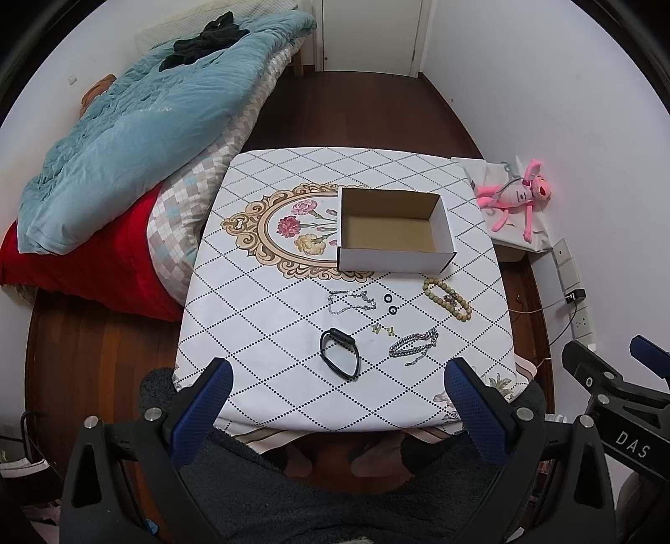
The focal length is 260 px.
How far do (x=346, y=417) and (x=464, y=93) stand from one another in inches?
69.39

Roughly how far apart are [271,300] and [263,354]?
0.09 metres

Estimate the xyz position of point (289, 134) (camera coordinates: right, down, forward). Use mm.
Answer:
(-267, -843, 1252)

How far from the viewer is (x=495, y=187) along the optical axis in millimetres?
819

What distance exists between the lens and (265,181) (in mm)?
497

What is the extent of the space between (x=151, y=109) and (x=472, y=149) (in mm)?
1513

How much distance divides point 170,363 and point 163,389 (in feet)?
1.74

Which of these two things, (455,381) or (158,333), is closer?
(455,381)

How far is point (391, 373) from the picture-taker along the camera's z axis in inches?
13.81

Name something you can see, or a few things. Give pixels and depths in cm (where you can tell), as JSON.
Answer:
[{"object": "table", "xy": [260, 334], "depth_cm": 37.0}, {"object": "thin silver chain", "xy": [349, 301]}, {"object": "wooden bead bracelet", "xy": [446, 299]}, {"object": "black wristband", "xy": [340, 354], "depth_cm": 36.1}, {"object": "thick silver chain", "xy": [413, 345]}, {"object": "empty white cardboard box", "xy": [442, 218], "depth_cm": 39.2}]

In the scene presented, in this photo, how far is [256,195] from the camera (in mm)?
480

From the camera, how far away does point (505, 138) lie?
0.87 m

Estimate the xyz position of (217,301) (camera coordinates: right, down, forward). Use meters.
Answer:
(-0.196, 0.028, 0.389)

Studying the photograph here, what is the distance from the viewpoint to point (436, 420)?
0.32 metres

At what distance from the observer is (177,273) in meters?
0.45

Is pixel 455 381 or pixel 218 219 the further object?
pixel 218 219

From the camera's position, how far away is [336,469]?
2.068 ft
